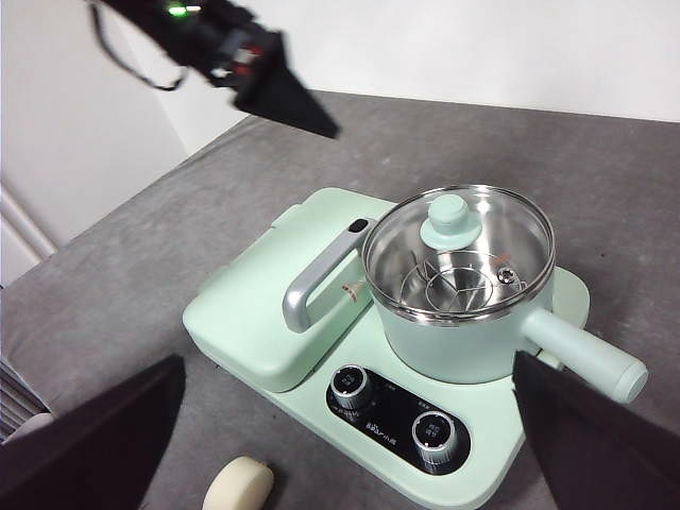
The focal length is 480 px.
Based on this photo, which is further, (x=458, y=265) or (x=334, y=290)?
(x=334, y=290)

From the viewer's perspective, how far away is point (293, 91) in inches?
14.89

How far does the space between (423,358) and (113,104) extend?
1.368 m

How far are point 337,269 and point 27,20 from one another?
1.225m

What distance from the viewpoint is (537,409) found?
0.107 meters

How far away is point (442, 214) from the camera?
0.372 m

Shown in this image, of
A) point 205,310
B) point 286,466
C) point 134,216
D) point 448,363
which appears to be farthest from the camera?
point 134,216

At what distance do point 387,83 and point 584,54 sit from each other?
364mm

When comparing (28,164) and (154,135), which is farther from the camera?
(154,135)

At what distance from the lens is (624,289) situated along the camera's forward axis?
0.493 m

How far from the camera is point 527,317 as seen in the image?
0.358 metres

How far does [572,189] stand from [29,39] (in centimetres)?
132.2

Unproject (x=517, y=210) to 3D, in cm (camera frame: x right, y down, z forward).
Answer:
(14.5, -3.6, 41.0)

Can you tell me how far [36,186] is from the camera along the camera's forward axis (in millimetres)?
1329

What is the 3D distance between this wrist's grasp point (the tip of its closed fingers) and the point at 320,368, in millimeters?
342

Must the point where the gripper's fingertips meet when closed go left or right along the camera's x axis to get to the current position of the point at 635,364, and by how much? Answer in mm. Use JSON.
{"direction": "right", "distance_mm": 183}

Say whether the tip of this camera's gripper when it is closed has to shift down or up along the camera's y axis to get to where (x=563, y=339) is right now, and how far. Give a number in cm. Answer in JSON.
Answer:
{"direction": "down", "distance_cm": 3.2}

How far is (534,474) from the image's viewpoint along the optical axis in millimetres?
390

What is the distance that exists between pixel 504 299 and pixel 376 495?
20.0cm

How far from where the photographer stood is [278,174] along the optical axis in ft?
2.768

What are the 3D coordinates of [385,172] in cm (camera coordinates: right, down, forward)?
(5.8, -12.9, 76.3)

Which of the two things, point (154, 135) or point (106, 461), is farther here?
point (154, 135)

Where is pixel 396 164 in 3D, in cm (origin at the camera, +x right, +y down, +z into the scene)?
(7.8, -14.4, 77.1)

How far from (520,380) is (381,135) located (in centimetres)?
77.2

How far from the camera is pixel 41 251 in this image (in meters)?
1.394

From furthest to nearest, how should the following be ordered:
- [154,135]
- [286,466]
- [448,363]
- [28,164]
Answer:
[154,135] > [28,164] > [286,466] > [448,363]

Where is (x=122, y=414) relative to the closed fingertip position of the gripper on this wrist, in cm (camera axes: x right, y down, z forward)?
(-4.5, 0.2, -3.0)
